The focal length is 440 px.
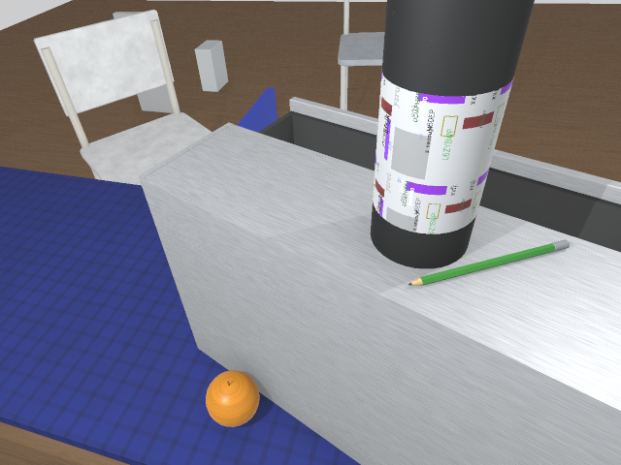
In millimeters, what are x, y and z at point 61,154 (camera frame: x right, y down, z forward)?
(-1443, -452, 2500)

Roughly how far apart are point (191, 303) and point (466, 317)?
16.26 inches

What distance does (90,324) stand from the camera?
0.78 m

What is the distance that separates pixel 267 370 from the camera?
1.979ft

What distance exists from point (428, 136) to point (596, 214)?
30.7 cm

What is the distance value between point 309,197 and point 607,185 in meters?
0.32

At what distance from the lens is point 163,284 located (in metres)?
0.85

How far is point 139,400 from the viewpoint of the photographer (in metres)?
0.67

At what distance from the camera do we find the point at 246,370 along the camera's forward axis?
0.65 metres

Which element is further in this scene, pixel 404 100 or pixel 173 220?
pixel 173 220

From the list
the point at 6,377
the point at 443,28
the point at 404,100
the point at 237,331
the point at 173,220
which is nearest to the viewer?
the point at 443,28

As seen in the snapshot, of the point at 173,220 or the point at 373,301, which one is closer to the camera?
the point at 373,301

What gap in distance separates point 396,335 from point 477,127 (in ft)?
0.60

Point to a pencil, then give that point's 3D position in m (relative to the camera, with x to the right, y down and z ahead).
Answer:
(491, 263), at (0.151, 0.026, 0.378)

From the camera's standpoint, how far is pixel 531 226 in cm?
42.1

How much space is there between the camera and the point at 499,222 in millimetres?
427

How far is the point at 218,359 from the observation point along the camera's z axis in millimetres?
702

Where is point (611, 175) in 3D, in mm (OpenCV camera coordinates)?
(1401, -264, 2135)
